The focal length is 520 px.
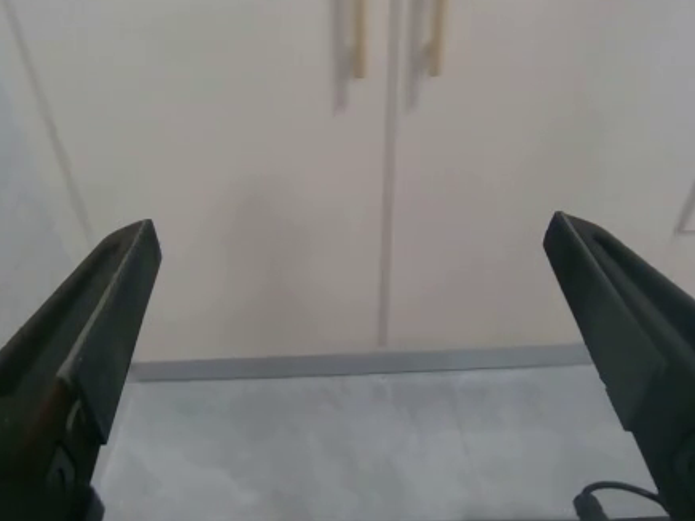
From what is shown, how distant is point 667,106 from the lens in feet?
2.067

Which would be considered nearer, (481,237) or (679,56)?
(679,56)

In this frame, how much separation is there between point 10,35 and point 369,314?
22.41 inches

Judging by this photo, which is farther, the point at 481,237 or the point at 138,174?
the point at 481,237

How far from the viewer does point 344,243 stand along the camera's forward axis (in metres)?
0.713

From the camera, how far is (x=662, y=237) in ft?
2.462

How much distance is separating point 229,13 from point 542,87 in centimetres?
35.4

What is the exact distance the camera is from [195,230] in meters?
0.678

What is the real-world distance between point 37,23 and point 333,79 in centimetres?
31.0

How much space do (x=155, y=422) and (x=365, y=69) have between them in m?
0.645

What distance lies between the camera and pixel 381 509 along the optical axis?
0.756 meters

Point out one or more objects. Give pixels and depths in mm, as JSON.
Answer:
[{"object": "cabinet doors", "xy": [390, 155], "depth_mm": 639}]

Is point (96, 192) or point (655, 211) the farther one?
point (655, 211)

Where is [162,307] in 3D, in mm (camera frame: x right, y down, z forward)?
(-273, 69, 753)

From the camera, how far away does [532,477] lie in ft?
2.624

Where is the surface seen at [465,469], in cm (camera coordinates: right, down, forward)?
(17.9, 31.8, 80.7)

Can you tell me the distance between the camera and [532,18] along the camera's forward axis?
556mm

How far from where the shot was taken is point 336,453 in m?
0.820
